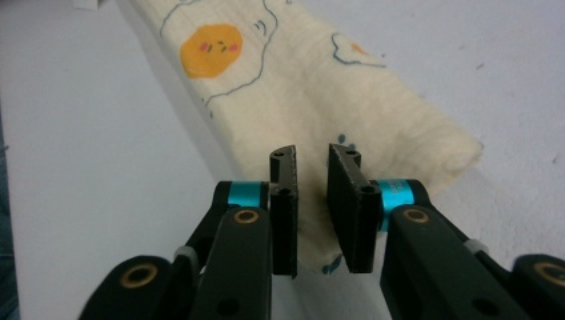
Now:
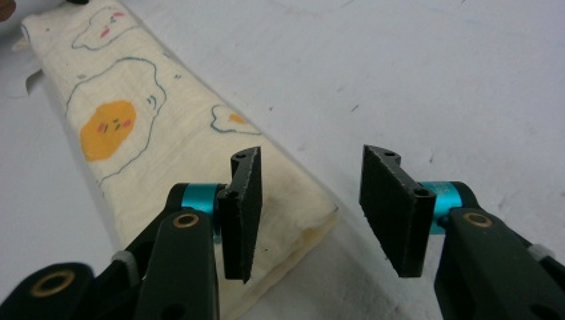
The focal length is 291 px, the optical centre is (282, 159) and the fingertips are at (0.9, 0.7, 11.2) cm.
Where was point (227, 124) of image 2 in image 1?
[350, 55]
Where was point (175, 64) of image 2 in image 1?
out of view
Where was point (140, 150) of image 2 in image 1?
[253, 77]
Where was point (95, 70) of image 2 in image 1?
out of view
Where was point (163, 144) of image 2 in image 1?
[280, 75]
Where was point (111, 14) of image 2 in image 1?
out of view
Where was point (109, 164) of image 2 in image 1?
[217, 84]
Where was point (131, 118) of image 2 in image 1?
[237, 42]
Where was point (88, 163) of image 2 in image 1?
[191, 79]
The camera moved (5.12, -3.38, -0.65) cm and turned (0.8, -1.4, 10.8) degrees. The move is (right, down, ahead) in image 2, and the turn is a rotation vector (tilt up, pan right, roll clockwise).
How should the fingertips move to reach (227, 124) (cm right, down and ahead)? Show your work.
Same point in image 1: (350, 55)
Lens distortion: small
Without the rotation = (350, 55) rotated by (-0.8, 1.4, -10.8) degrees = (337, 47)
Shift in x = 337 - 227 = 110 px
Pixels from centre = 337 - 282 = 55 px
Depth = (focal length * move right - pixels from centre * move ahead) / shift = (291 * 5.12 - 55 * (-0.65)) / 110 = (1489.92 - (-35.75)) / 110 = 1525.67 / 110 = 13.9 cm
Right of the camera = (x - centre x) * depth / focal length = (227 - 282) * 13.9 / 291 = -2.6 cm
Down from the camera = (y - centre y) * depth / focal length = (124 - 159) * 13.9 / 291 = -1.7 cm
Offset = (right, down, depth) - fingertips = (-2.6, -1.7, 13.9) - (0.9, 0.7, 11.2) = (-3.5, -2.4, 2.7) cm
Would closing now pinch that exact spot? no
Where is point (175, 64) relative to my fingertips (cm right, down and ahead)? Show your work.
Same point in image 1: out of view, so can't triangulate
Estimated depth: about 18.2 cm
Right of the camera = (x - centre x) * depth / focal length = (175 - 282) * 18.2 / 291 = -6.7 cm
Down from the camera = (y - centre y) * depth / focal length = (64 - 159) * 18.2 / 291 = -5.9 cm
Offset = (right, down, depth) - fingertips = (-6.7, -5.9, 18.2) - (0.9, 0.7, 11.2) = (-7.6, -6.6, 7.0) cm
Would closing now pinch that exact spot? no
